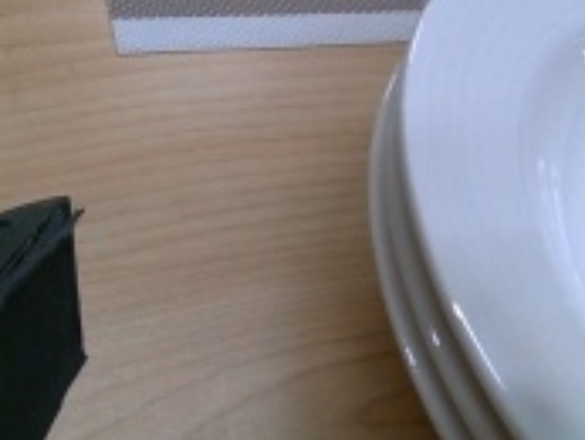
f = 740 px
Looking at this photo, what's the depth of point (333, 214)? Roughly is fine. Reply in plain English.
19 centimetres.
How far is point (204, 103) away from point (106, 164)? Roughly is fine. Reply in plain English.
Close to 3 centimetres.
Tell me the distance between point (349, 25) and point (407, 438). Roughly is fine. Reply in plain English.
Just about 13 centimetres.
